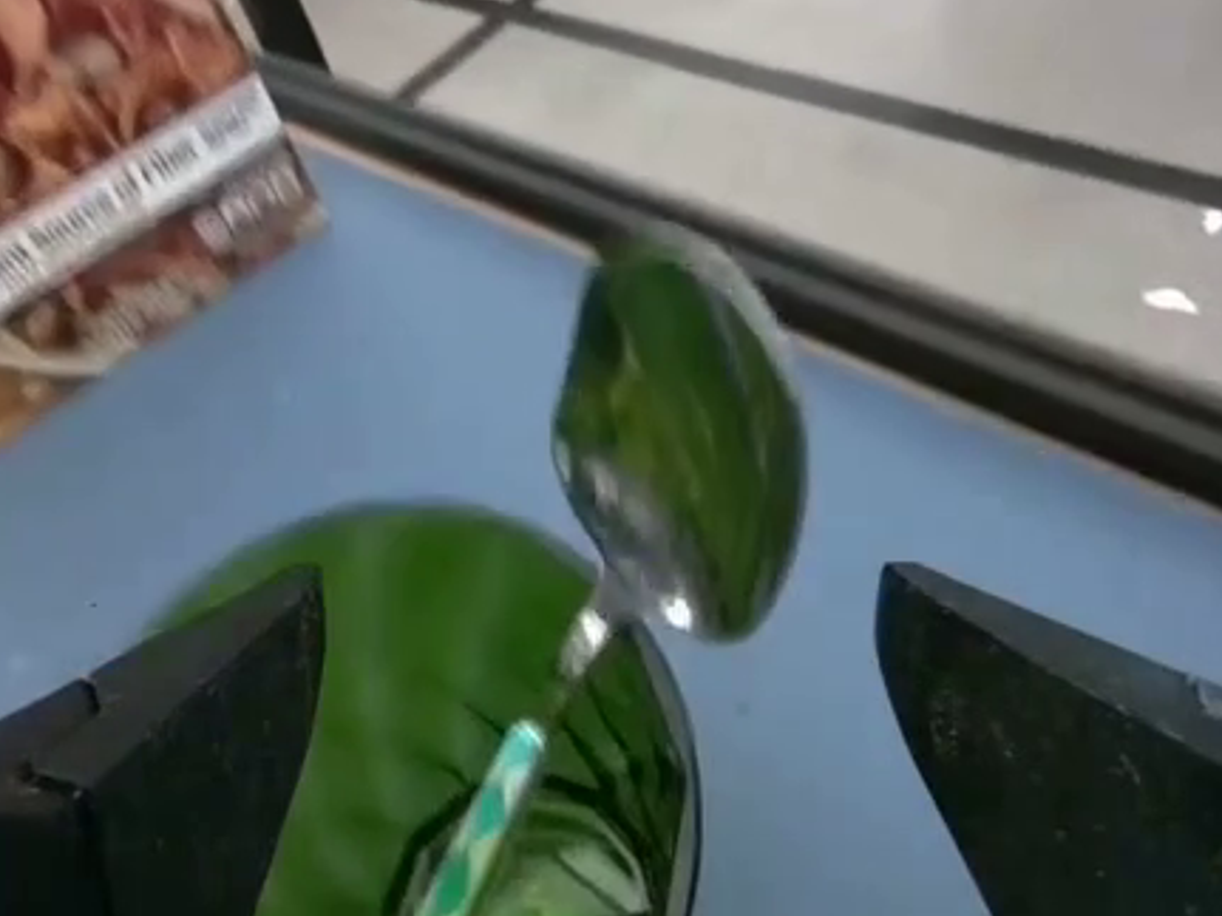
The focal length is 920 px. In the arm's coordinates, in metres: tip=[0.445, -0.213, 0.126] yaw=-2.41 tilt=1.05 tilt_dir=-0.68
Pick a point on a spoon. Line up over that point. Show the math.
Spoon: pixel (676, 466)
Going straight down, the gripper lands at: (702, 859)
Error right in the image ≈ 0.012 m, ignoring height (the point only appears left of the landing spot because of the viewpoint)
Error up in the image ≈ 0.001 m
Image right, in the arm's axes = (cos(yaw), sin(yaw)) = (cos(-2.41), sin(-2.41)) = (-0.744, -0.668)
Image up, in the arm's axes = (-sin(yaw), cos(yaw)) = (0.668, -0.744)
Move = error right × image right + error up × image up = 0.012 × (-0.744, -0.668) + 0.001 × (0.668, -0.744) = (-0.008, -0.009) m
Target = tip + move = (0.445, -0.213) + (-0.008, -0.009) = (0.437, -0.222) m
Length of the move = √((-0.008)² + (-0.009)²) = 0.012 m
Lined up before the move (within 0.02 m)? 0.012 < 0.02, so yes
